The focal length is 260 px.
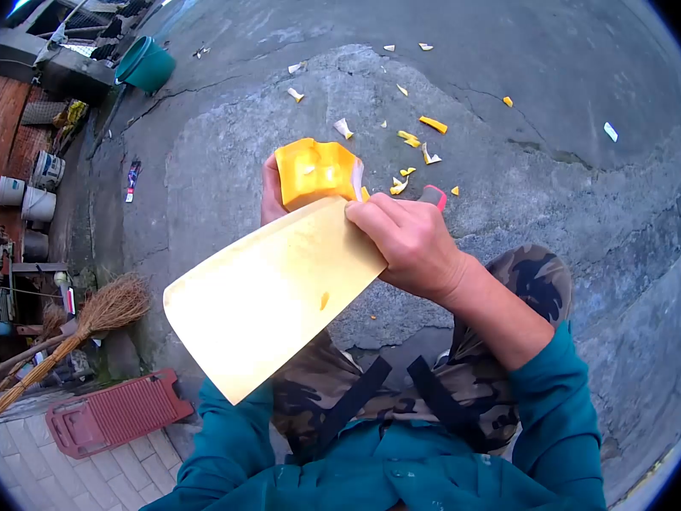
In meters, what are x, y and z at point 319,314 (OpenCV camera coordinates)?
(-0.013, 0.037, 0.161)

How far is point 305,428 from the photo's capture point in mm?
323

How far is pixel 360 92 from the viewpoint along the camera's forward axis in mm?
613

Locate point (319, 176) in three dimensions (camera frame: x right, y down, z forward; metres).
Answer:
(-0.019, -0.072, 0.233)

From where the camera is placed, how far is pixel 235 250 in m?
0.167

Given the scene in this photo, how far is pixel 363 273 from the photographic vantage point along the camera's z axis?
0.191 metres

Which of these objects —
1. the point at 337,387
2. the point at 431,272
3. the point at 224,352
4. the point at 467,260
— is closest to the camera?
the point at 224,352

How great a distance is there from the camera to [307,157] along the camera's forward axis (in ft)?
0.778

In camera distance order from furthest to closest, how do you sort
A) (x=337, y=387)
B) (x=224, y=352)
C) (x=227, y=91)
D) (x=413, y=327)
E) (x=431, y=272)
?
(x=227, y=91) → (x=413, y=327) → (x=337, y=387) → (x=431, y=272) → (x=224, y=352)

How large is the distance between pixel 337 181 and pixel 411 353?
47.6cm

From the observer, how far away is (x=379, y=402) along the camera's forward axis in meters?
0.330

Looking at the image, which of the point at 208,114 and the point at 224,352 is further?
the point at 208,114

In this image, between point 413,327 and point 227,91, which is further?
point 227,91

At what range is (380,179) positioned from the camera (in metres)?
0.600

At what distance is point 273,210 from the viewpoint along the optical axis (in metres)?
0.260

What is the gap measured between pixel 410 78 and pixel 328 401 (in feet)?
2.539

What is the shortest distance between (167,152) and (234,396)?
1.025 metres

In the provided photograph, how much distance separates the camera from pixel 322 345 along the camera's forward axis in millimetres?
365

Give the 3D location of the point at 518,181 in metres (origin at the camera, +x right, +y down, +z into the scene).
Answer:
(0.437, -0.179, 0.516)

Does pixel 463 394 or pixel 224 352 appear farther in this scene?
pixel 463 394

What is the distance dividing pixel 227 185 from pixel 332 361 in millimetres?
598

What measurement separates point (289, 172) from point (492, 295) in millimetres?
220

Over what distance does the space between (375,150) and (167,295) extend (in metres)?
0.581
